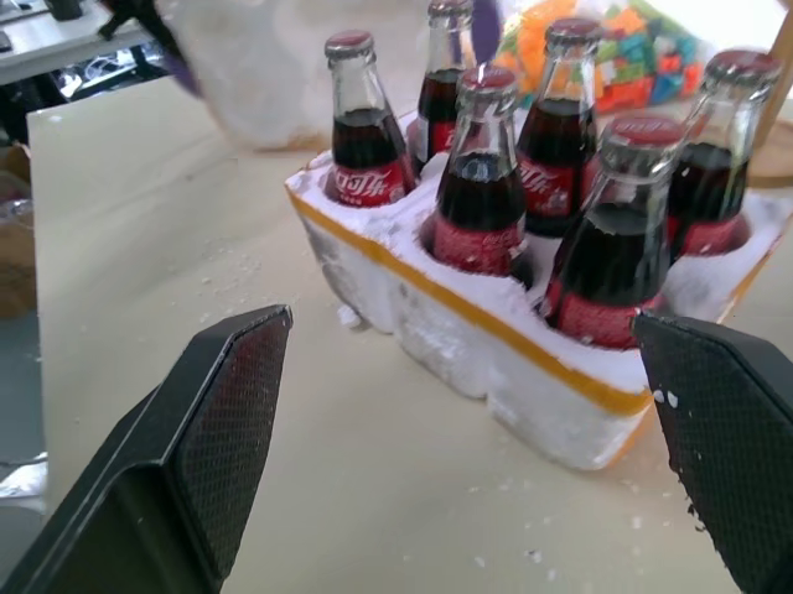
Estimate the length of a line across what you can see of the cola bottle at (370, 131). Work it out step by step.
True size: about 9.5 cm
Edge pixels: (369, 33), (371, 205)
Size in pixels = sqrt((371 - 369)^2 + (205 - 33)^2) = 172 px
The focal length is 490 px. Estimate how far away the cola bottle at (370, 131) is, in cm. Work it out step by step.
Depth = focal length * true size / size in pixels = 490 * 9.5 / 172 = 27.1 cm
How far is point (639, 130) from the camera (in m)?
0.18
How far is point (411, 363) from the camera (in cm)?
33.5
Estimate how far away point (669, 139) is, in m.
0.17
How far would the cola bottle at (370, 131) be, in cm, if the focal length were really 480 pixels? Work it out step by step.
Depth = focal length * true size / size in pixels = 480 * 9.5 / 172 = 26.5 cm
